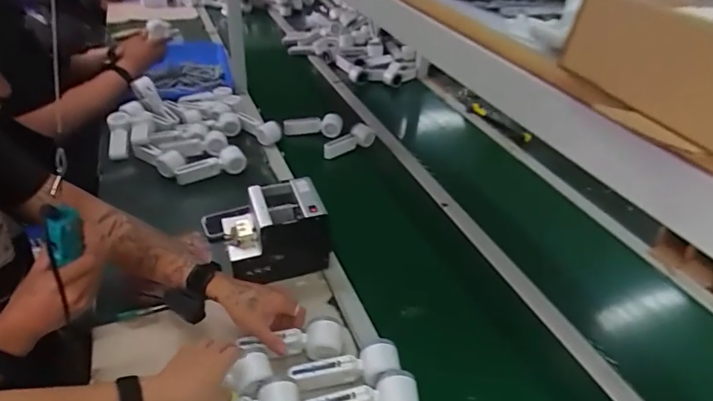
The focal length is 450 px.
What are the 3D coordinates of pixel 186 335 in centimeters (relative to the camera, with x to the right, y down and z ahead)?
(-28.8, 22.9, 76.9)

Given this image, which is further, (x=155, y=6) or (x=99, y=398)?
(x=155, y=6)

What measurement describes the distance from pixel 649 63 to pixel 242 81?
1325 millimetres

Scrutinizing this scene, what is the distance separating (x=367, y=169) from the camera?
3.708ft

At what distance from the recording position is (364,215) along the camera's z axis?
112.5 centimetres

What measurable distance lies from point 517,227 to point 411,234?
27.6 centimetres

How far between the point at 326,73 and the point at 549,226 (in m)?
0.859

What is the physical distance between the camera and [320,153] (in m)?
1.162

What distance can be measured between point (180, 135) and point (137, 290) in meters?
0.486

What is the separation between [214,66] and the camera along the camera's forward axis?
1379mm

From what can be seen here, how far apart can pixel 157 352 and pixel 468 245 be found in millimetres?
661

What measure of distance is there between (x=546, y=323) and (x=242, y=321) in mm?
568

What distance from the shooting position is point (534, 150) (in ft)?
4.464

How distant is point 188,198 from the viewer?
1052mm

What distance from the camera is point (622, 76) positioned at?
0.868 ft

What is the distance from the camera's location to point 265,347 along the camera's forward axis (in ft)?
2.309

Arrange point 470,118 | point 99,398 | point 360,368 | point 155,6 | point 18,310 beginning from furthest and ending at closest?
point 155,6 → point 470,118 → point 360,368 → point 18,310 → point 99,398

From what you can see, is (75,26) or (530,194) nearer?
(75,26)

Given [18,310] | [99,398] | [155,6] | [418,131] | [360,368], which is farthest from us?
[155,6]

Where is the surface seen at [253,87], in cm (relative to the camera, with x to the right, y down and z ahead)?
(-39.8, -43.9, 175.0)

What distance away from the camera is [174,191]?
1048 mm

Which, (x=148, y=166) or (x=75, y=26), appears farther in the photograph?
(x=148, y=166)

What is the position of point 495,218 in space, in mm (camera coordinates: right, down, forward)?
(355, 46, 1150)
